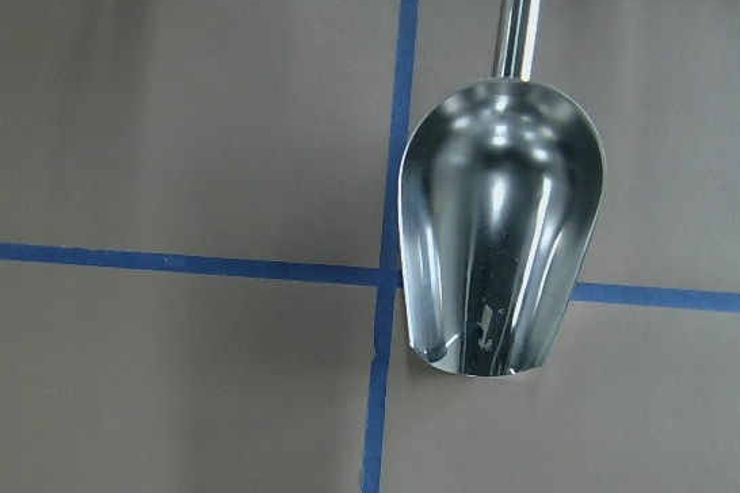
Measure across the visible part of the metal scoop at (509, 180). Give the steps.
True span ≈ 9.6 cm
Edge pixels: (400, 175), (600, 185)
Span in pixels = √((600 - 400)² + (185 - 175)²) = 200 px
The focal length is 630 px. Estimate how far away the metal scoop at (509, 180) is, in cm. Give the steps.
Depth = focal length × true span / span in pixels = 630 × 9.6 / 200 = 30.2 cm
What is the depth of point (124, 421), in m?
0.358
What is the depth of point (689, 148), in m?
0.334
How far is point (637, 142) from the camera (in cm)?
33.7
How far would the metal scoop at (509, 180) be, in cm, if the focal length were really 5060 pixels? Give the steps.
Depth = focal length × true span / span in pixels = 5060 × 9.6 / 200 = 242.9 cm
